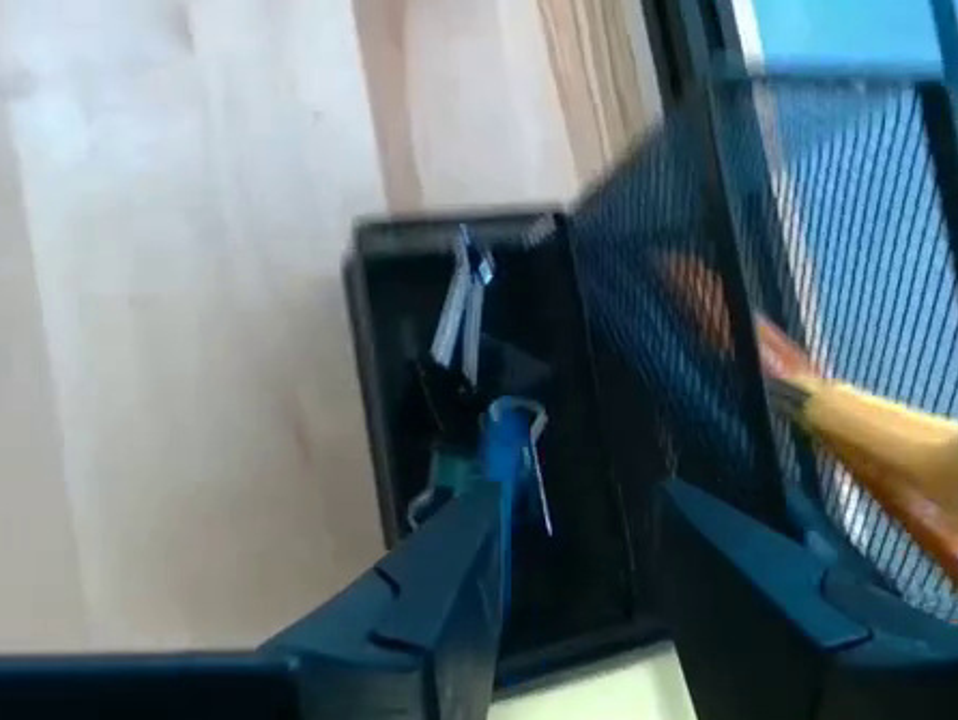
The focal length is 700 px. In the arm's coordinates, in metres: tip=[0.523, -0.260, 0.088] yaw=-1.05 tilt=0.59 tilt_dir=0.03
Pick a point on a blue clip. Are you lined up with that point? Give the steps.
Blue clip: at (512, 426)
Going straight down, the gripper lands at: (467, 501)
Gap right in the picture ≈ 0.006 m
Gap up in the picture ≈ 0.018 m
Picture right, in the arm's axes = (cos(yaw), sin(yaw)) = (cos(-1.05), sin(-1.05)) = (0.498, -0.867)
Picture up, in the arm's axes = (-sin(yaw), cos(yaw)) = (0.867, 0.498)
Move = gap right × picture right + gap up × picture up = 0.006 × (0.498, -0.867) + 0.018 × (0.867, 0.498) = (0.019, 0.004) m
Target = tip + move = (0.523, -0.260) + (0.019, 0.004) = (0.542, -0.256) m
Distance to move = √(0.019² + 0.004²) = 0.019 m
Lined up (within 0.02 m)? 0.019 < 0.02, so yes
